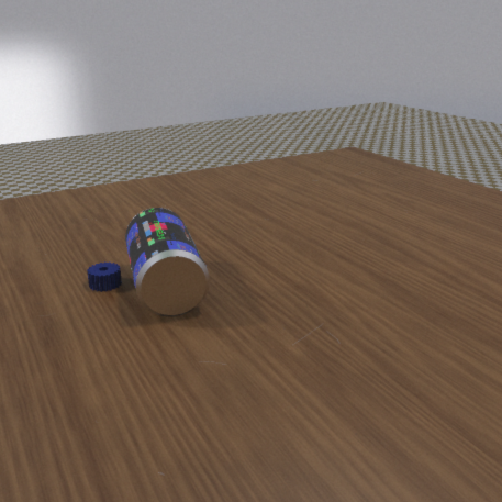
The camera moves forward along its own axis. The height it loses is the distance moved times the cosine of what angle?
approx. 66°
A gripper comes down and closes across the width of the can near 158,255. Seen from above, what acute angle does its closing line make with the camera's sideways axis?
approx. 17°
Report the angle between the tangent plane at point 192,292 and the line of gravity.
approx. 0°
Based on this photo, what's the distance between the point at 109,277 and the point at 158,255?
approx. 0.09 metres
